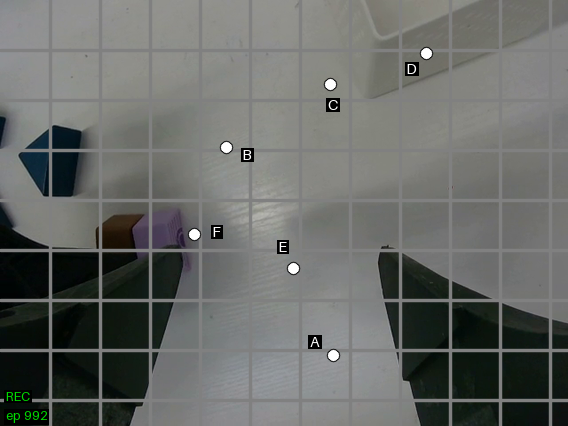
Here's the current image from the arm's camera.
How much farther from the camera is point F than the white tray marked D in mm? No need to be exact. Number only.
89
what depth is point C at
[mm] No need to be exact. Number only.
259
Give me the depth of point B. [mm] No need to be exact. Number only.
274
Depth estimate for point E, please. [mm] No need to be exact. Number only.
270
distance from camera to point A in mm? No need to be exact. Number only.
268
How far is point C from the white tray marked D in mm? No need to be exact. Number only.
81
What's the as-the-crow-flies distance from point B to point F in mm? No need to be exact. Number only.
75
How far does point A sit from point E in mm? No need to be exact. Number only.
74
